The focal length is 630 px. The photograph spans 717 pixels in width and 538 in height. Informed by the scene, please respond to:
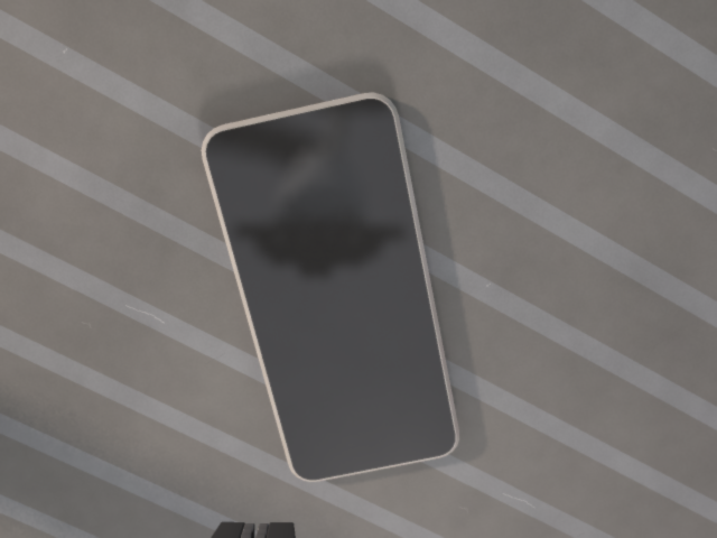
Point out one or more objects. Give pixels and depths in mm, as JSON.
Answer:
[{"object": "phone", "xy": [335, 284], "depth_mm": 245}]

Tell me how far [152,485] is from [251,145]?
6.20 inches

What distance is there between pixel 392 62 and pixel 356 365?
0.386 feet

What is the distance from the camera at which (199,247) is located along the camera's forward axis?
24.9 cm

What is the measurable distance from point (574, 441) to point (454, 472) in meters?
0.05

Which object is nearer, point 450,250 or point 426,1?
point 426,1

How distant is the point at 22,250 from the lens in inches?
9.78

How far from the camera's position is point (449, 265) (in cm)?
25.2

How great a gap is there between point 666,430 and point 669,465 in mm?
18

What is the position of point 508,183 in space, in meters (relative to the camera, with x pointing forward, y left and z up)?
(0.243, -0.058, 0.033)

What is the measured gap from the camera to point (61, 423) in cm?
27.0

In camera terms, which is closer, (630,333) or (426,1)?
(426,1)

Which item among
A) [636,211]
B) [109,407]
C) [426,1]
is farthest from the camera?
[109,407]

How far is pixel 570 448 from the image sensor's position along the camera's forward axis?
0.904 ft

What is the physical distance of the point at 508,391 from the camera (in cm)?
26.8

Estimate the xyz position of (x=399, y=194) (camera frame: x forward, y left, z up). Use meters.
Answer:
(0.236, -0.015, 0.028)

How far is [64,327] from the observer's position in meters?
0.26

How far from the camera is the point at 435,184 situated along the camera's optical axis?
0.24 metres
